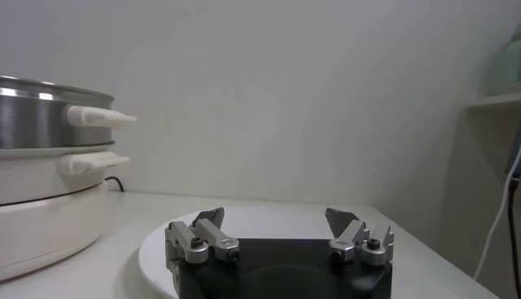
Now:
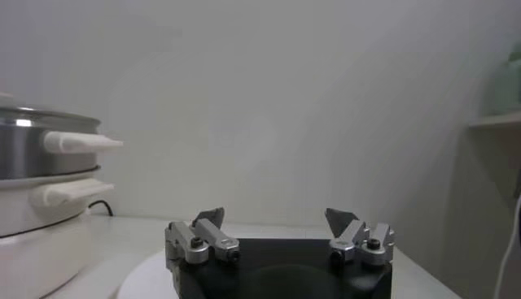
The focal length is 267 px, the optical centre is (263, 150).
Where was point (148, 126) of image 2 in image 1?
[155, 105]
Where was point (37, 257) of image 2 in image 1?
[65, 220]
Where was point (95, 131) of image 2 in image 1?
[110, 107]
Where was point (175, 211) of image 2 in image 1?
[182, 188]
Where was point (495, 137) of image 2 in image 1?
[493, 118]
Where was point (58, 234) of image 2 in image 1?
[81, 201]
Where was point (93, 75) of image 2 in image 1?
[100, 56]
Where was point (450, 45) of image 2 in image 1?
[453, 25]
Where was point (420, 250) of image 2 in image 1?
[416, 226]
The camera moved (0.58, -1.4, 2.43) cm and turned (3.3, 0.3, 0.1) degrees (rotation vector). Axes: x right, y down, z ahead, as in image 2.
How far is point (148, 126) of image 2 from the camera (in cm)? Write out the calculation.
Same point in image 1: (155, 105)
Lens distortion: small
Corrected for the turn = (155, 105) rotated by (-3.3, -0.3, -0.1) degrees = (154, 121)
Parallax in x = 154 - 148 = 6 px, too small to triangulate
Estimated depth ≈ 66.2 cm
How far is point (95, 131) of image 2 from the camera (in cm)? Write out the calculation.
Same point in image 1: (110, 107)
Lens distortion: small
Corrected for the turn = (110, 107) rotated by (-3.3, -0.3, -0.1) degrees = (109, 123)
Parallax in x = 109 - 95 = 14 px
Pixels from centre = 109 - 263 = -154 px
Depth = (focal length * move right - pixels from centre * move ahead) / parallax = (267 * 0.58 - (-154) * 2.43) / 14 = (154.86 - (-374.22)) / 14 = 529.08 / 14 = 37.8 cm
